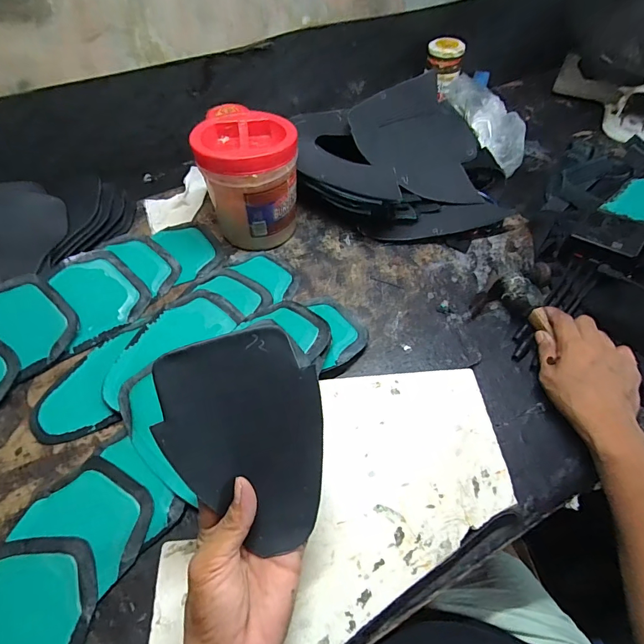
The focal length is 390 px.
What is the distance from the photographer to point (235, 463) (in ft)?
0.862

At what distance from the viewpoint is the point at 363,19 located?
603mm

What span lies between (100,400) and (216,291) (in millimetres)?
171

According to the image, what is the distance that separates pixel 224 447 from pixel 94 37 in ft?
1.741

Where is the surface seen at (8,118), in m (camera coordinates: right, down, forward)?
(-0.406, -0.263, 0.500)

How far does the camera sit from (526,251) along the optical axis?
1.721 feet

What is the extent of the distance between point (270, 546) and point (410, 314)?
29.8 cm

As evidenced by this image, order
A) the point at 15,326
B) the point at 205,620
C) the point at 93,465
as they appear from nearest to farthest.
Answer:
the point at 205,620 → the point at 93,465 → the point at 15,326

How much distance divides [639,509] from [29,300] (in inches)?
24.59

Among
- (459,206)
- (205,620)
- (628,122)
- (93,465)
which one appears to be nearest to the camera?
(205,620)

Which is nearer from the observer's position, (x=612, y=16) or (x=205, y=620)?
(x=205, y=620)

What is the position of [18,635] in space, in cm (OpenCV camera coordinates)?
(-22.9, 23.7, 29.1)

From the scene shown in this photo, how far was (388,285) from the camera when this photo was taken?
0.495m

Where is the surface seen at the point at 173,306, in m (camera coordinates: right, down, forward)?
(-0.176, -0.019, 0.459)

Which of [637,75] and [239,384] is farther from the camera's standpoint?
[637,75]

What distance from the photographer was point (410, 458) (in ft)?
1.151

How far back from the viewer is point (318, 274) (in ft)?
1.663

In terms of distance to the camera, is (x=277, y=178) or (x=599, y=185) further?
(x=599, y=185)

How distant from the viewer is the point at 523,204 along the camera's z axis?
0.573 metres

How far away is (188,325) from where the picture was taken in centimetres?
43.8

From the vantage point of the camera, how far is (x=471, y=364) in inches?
16.97

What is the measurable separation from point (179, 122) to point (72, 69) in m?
0.140

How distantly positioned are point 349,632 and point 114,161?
0.659 meters
